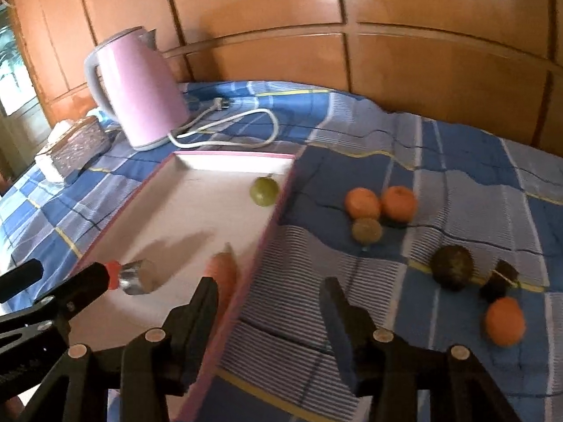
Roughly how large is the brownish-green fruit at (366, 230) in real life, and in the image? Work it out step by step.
Real size ≈ 2.7 cm
Opposite edges: (366, 217), (366, 246)
Size in the image = 246 - 217 = 29 px
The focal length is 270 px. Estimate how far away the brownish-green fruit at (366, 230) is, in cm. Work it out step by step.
Depth = focal length × real size / size in the image = 270 × 2.7 / 29 = 25.1 cm
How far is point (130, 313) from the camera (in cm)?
22.4
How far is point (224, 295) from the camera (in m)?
0.206
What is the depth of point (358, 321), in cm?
8.3
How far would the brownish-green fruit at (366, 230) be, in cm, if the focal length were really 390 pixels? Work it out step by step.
Depth = focal length × real size / size in the image = 390 × 2.7 / 29 = 36.3 cm
